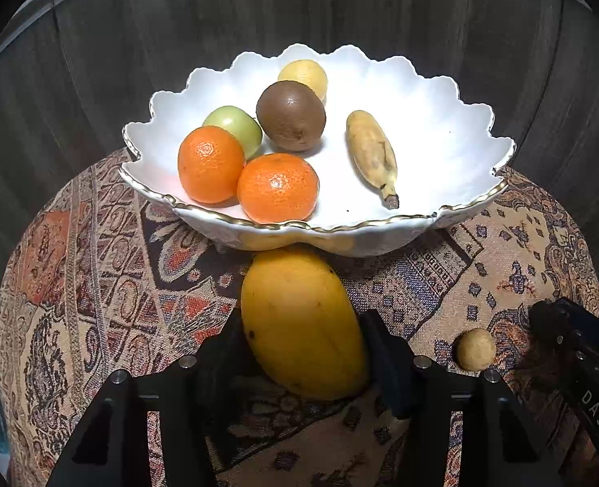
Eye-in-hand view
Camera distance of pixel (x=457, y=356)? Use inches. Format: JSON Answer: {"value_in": 4.0}
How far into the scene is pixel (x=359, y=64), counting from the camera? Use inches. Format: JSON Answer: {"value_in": 8.9}
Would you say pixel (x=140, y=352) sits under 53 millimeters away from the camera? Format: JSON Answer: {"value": false}
